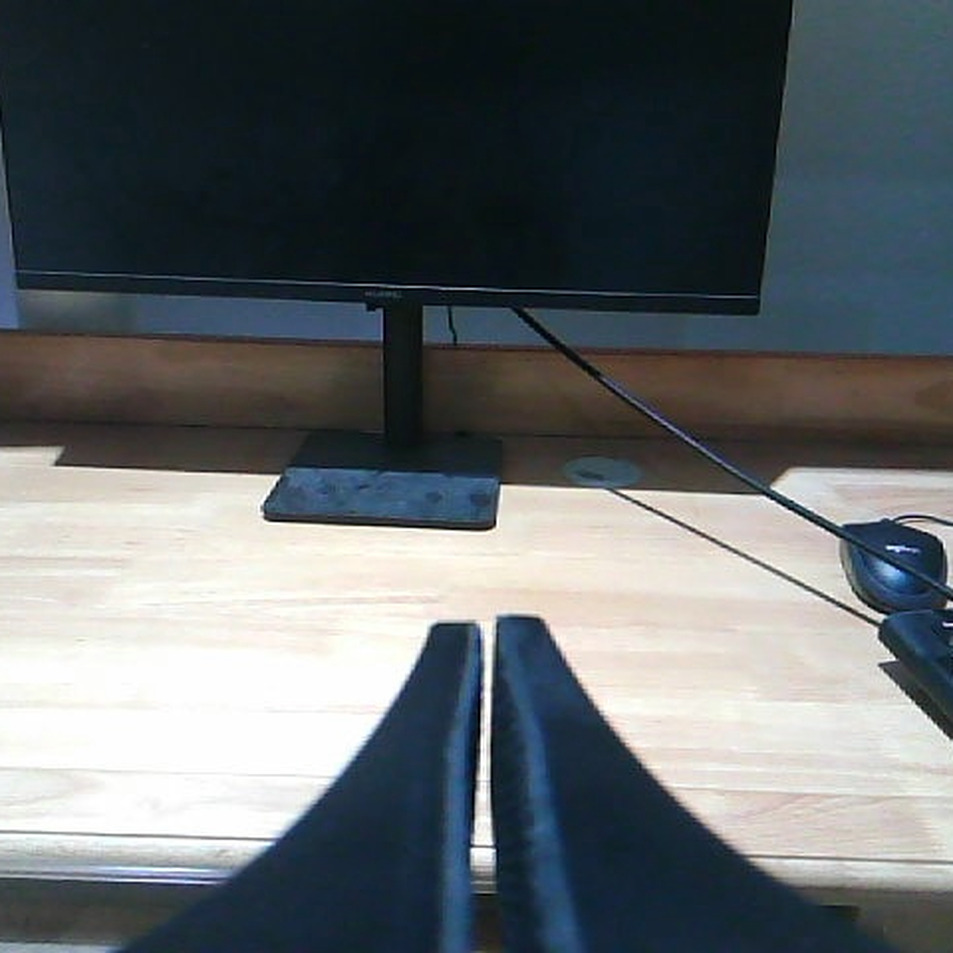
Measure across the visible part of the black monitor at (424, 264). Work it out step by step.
Physical size ≈ 52.9 cm
Endpoints: (12, 264), (763, 264)
Apparent size = 763 − 12 = 751 px
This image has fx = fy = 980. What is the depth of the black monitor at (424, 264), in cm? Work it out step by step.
Depth = focal length × physical size / apparent size = 980 × 52.9 / 751 = 69.0 cm
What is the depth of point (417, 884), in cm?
6.5
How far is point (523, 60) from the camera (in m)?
0.656
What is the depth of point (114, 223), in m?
0.694
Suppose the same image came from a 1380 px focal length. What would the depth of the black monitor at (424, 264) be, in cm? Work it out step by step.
Depth = focal length × physical size / apparent size = 1380 × 52.9 / 751 = 97.2 cm
